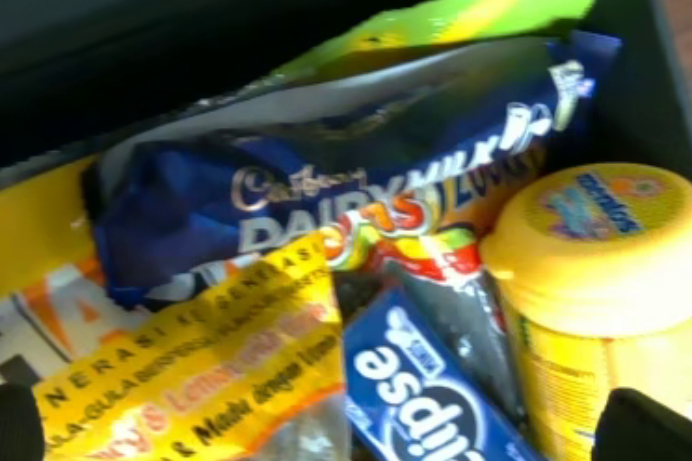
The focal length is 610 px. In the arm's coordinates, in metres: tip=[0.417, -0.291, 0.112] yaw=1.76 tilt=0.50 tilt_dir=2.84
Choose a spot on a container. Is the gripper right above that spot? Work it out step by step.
Container: pixel (609, 242)
Where the gripper would land: (258, 348)
Offset right in the picture ≈ 0.079 m
Offset up in the picture ≈ 0.025 m
Picture right, in the arm's axes = (cos(yaw), sin(yaw)) = (cos(1.76), sin(1.76)) = (-0.188, 0.982)
Picture up, in the arm's axes = (-sin(yaw), cos(yaw)) = (-0.982, -0.188)
Move = offset right × picture right + offset up × picture up = 0.079 × (-0.188, 0.982) + 0.025 × (-0.982, -0.188) = (-0.039, 0.073) m
Goal = tip + move = (0.417, -0.291) + (-0.039, 0.073) = (0.378, -0.218) m
Distance to move = √((-0.039)² + 0.073²) = 0.083 m
Lined up (within 0.02 m)? 0.083 ≥ 0.02, so no
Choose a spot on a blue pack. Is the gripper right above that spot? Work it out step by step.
Blue pack: pixel (460, 458)
Where the gripper would land: (258, 348)
Offset right in the picture ≈ 0.061 m
Offset up in the picture ≈ -0.039 m
Picture right, in the arm's axes = (cos(yaw), sin(yaw)) = (cos(1.76), sin(1.76)) = (-0.188, 0.982)
Picture up, in the arm's axes = (-sin(yaw), cos(yaw)) = (-0.982, -0.188)
Move = offset right × picture right + offset up × picture up = 0.061 × (-0.188, 0.982) + (-0.039) × (-0.982, -0.188) = (0.027, 0.067) m
Goal = tip + move = (0.417, -0.291) + (0.027, 0.067) = (0.444, -0.224) m
Distance to move = √(0.027² + 0.067²) = 0.072 m
Lined up (within 0.02 m)? 0.072 ≥ 0.02, so no
